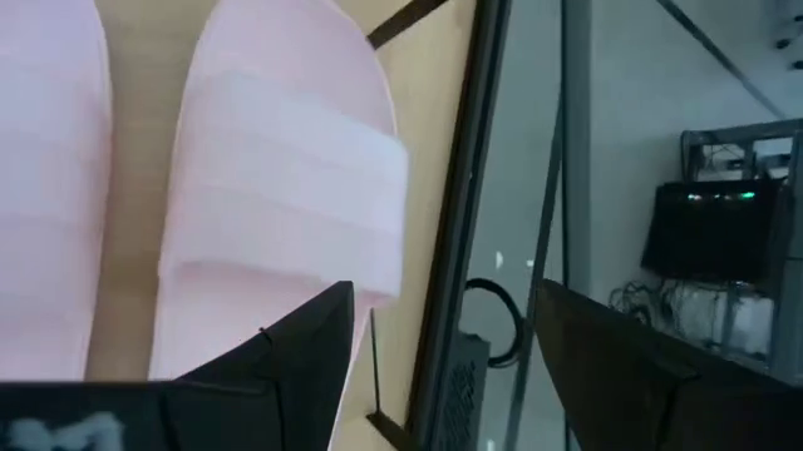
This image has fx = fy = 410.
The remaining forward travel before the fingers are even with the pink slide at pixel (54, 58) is 2.1 inches.
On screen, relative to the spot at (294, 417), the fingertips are higher.
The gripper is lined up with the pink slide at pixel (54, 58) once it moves 5.2 inches left and 2.4 inches up.
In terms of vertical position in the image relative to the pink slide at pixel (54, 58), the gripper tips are further down.
